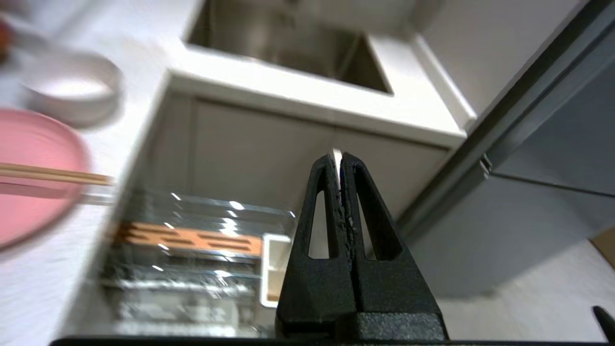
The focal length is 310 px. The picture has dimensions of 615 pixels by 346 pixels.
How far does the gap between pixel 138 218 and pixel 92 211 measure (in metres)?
0.377

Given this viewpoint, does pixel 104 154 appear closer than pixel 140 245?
Yes

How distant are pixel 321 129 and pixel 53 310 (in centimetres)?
58.9

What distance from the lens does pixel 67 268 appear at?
0.310 m

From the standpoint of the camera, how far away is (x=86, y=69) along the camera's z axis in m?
0.450

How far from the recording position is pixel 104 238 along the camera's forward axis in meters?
0.361

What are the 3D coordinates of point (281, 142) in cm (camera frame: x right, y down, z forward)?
(-6.4, -8.8, 77.3)

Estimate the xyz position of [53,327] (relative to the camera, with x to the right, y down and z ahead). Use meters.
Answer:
(-0.226, 0.133, 0.276)

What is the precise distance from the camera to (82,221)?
1.136ft

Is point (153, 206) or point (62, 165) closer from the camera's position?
point (62, 165)

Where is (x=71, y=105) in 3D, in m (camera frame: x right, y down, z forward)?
(-0.304, -0.094, 0.399)

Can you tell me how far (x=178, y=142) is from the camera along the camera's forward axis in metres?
0.736

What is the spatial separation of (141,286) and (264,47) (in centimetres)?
80.5

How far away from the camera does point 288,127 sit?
73.5 centimetres

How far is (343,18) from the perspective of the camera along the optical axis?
1017mm

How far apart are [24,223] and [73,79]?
234 mm

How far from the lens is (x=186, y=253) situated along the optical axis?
67.6cm

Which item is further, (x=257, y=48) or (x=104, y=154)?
(x=257, y=48)

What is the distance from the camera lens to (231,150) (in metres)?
0.773

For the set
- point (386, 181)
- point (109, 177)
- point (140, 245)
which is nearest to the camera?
point (109, 177)

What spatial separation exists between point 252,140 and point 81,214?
443 mm

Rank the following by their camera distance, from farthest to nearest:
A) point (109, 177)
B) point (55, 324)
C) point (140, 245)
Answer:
point (140, 245), point (109, 177), point (55, 324)

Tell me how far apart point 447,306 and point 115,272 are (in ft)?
4.367
